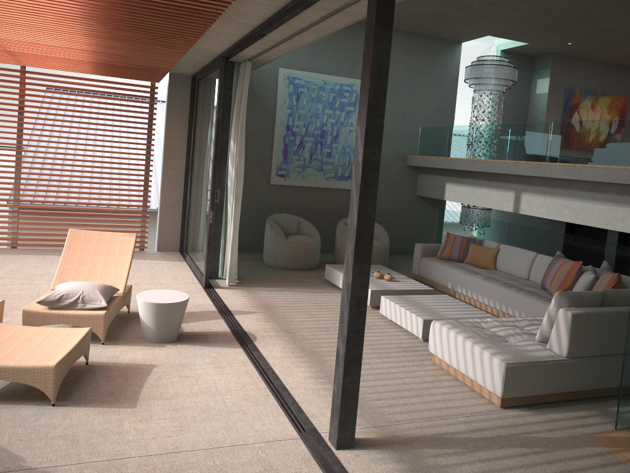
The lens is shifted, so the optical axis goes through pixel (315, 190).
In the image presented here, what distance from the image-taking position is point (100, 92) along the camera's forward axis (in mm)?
8622

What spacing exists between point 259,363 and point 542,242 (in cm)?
546

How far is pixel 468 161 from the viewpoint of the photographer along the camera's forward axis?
8.84 meters

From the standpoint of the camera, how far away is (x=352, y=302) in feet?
10.7

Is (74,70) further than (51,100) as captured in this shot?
No

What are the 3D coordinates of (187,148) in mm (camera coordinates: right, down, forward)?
(-2132, -706, 9126)

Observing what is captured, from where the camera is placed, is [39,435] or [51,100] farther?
[51,100]

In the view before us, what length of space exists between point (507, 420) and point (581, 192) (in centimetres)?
411

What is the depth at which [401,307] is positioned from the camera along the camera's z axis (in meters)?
5.85

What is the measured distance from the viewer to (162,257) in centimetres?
869

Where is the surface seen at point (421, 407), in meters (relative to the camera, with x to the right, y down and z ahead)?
(0.78, 1.60, 4.02)

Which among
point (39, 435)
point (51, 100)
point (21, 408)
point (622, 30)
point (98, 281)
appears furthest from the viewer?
point (51, 100)

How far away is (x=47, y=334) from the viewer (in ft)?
13.6

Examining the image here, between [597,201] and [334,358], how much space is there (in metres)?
4.14

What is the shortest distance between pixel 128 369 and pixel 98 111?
1275 cm

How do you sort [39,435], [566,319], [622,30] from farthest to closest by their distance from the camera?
[622,30], [566,319], [39,435]

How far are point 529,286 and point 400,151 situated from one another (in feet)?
14.4

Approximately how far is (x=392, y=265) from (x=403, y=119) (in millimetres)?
2893

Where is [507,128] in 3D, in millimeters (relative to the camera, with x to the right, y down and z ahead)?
(2947, -956, 8334)

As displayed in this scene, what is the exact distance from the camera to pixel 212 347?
4.93 meters

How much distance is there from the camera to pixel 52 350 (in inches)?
151

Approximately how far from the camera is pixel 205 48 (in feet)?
21.4

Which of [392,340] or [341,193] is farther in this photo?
[341,193]
